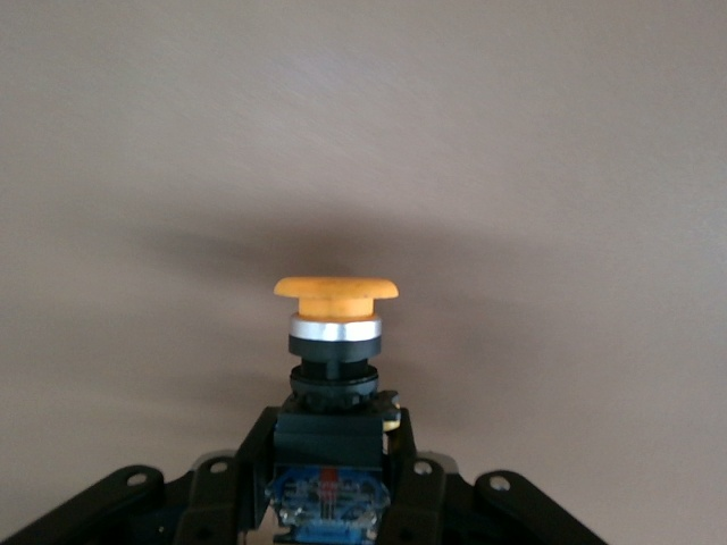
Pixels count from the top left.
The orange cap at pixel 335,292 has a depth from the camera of 138 mm.
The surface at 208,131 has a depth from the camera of 180 mm.
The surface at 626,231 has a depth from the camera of 199 mm.
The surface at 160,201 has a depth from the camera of 184 mm.
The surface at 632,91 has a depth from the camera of 186 mm.
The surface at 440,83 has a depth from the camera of 181 mm.
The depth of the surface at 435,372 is 208 mm.
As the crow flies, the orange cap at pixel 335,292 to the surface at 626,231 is 144 mm.
